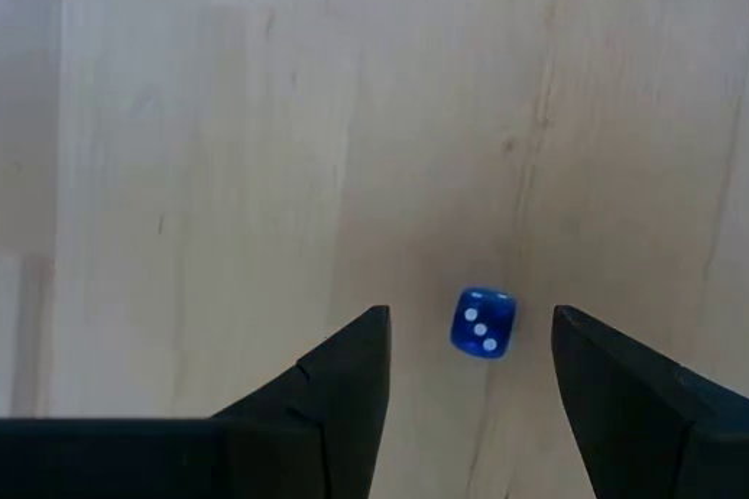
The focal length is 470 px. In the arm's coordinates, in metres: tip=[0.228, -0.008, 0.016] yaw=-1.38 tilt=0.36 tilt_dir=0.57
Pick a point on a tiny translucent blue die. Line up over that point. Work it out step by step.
Tiny translucent blue die: at (483, 323)
Spot straight below the gripper: (469, 318)
Offset right in the picture ≈ 0.004 m
Offset up in the picture ≈ -0.001 m
Picture right, in the arm's axes = (cos(yaw), sin(yaw)) = (cos(-1.38), sin(-1.38)) = (0.190, -0.982)
Picture up, in the arm's axes = (-sin(yaw), cos(yaw)) = (0.982, 0.190)
Move = offset right × picture right + offset up × picture up = 0.004 × (0.190, -0.982) + (-0.001) × (0.982, 0.190) = (0.000, -0.004) m
Goal = tip + move = (0.228, -0.008) + (0.000, -0.004) = (0.228, -0.012) m
Distance to move = √(0.000² + (-0.004)²) = 0.004 m
Lined up to begin with (within 0.02 m)? 0.004 < 0.02, so yes
